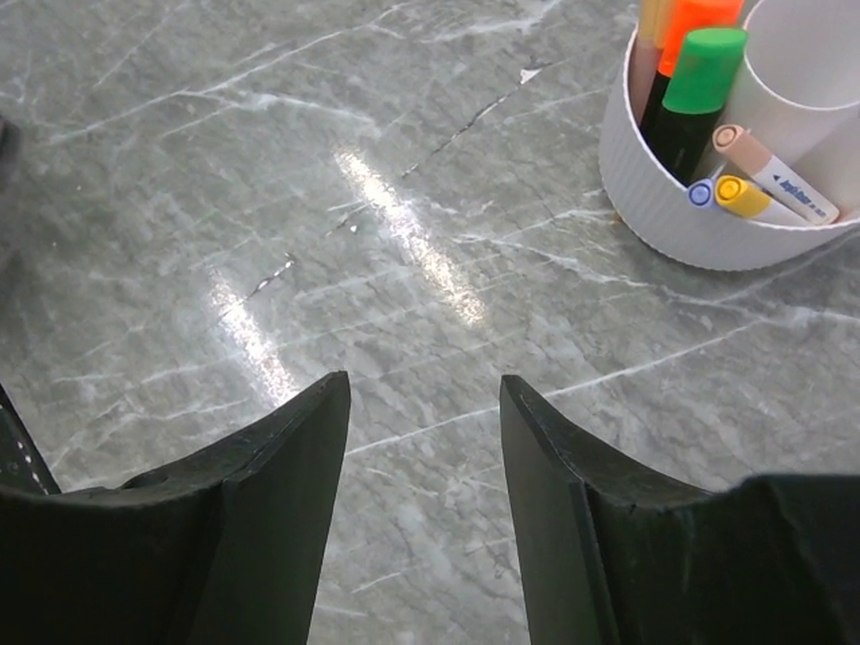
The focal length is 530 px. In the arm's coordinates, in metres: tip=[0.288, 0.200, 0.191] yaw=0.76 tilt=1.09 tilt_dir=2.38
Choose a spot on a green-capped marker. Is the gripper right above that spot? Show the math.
Green-capped marker: at (700, 81)
Where the gripper would land: (463, 412)
Error right in the picture ≈ 0.112 m
Error up in the picture ≈ 0.139 m
Picture right, in the arm's axes = (cos(yaw), sin(yaw)) = (cos(0.76), sin(0.76)) = (0.725, 0.689)
Picture up, in the arm's axes = (-sin(yaw), cos(yaw)) = (-0.689, 0.725)
Move = error right × picture right + error up × picture up = 0.112 × (0.725, 0.689) + 0.139 × (-0.689, 0.725) = (-0.015, 0.178) m
Goal = tip + move = (0.288, 0.200) + (-0.015, 0.178) = (0.273, 0.378) m
Length of the move = √((-0.015)² + 0.178²) = 0.179 m
Lined up (within 0.02 m)? 0.179 ≥ 0.02, so no
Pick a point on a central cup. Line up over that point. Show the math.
Central cup: at (806, 74)
Where the gripper would land: (463, 412)
Error right in the picture ≈ 0.165 m
Error up in the picture ≈ 0.148 m
Picture right, in the arm's axes = (cos(yaw), sin(yaw)) = (cos(0.76), sin(0.76)) = (0.725, 0.689)
Picture up, in the arm's axes = (-sin(yaw), cos(yaw)) = (-0.689, 0.725)
Move = error right × picture right + error up × picture up = 0.165 × (0.725, 0.689) + 0.148 × (-0.689, 0.725) = (0.018, 0.221) m
Goal = tip + move = (0.288, 0.200) + (0.018, 0.221) = (0.306, 0.421) m
Length of the move = √(0.018² + 0.221²) = 0.222 m
Already lined up (within 0.02 m)? 0.222 ≥ 0.02, so no
